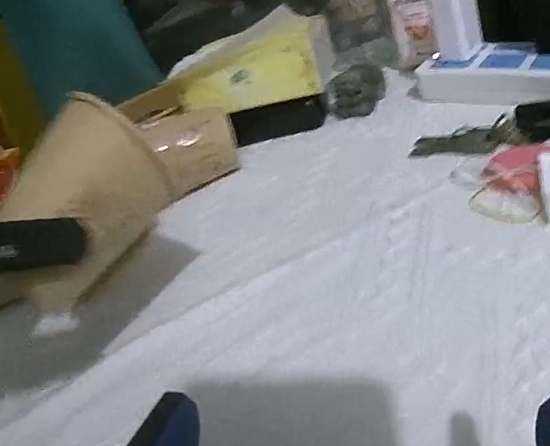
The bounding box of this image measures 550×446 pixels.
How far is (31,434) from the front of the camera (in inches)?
9.77

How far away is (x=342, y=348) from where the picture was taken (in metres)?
0.219

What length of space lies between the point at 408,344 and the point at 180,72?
310 millimetres

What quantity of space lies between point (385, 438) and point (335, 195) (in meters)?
0.183

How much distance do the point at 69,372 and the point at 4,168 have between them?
235 mm

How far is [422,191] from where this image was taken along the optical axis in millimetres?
293

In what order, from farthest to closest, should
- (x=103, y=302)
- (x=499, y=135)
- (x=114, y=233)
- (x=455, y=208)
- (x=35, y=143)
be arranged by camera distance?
(x=35, y=143) > (x=103, y=302) > (x=499, y=135) > (x=455, y=208) > (x=114, y=233)

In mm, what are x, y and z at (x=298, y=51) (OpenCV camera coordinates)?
(16, -138, 383)

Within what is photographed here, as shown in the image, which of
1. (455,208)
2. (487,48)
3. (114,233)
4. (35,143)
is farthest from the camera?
(35,143)

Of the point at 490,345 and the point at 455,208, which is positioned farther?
the point at 455,208

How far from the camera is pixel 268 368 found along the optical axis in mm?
225

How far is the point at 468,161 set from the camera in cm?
30.3

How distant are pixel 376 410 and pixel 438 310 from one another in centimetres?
5.7

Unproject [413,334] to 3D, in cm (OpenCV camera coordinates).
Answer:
(6.1, 4.9, 20.9)

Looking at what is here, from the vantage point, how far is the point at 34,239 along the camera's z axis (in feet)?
0.596

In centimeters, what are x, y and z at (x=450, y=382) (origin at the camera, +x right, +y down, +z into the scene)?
(6.9, 6.4, 18.2)

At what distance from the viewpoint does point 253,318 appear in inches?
10.16

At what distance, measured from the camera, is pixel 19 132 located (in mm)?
430

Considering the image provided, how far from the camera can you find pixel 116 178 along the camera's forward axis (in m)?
0.219

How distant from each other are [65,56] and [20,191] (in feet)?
1.115

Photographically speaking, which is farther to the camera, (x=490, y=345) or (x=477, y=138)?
(x=477, y=138)

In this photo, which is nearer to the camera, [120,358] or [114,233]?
[114,233]

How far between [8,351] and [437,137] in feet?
1.163
